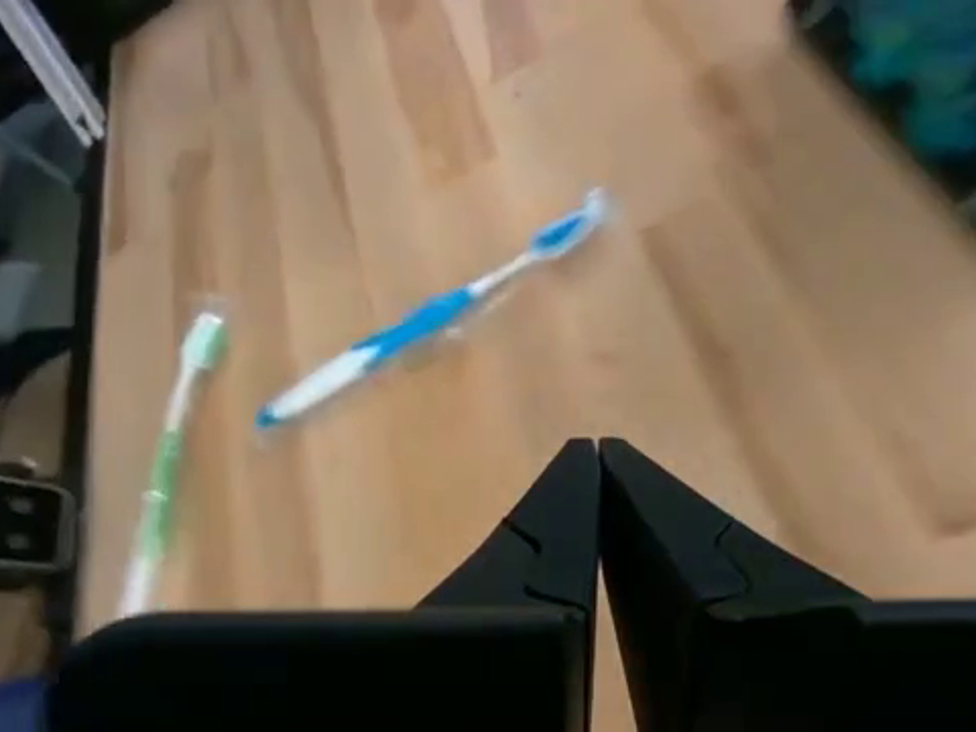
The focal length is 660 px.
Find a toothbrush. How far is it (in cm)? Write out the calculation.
Position in the image: (558, 236)
Edge pixels: (259, 428), (606, 204)
Size in pixels = sqrt((606 - 259)^2 + (428 - 204)^2) = 413 px
Physical size ≈ 19.5 cm
Depth = focal length * physical size / size in pixels = 660 * 19.5 / 413 = 31.2 cm
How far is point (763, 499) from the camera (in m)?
0.223
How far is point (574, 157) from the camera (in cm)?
31.1
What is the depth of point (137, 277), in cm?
40.5
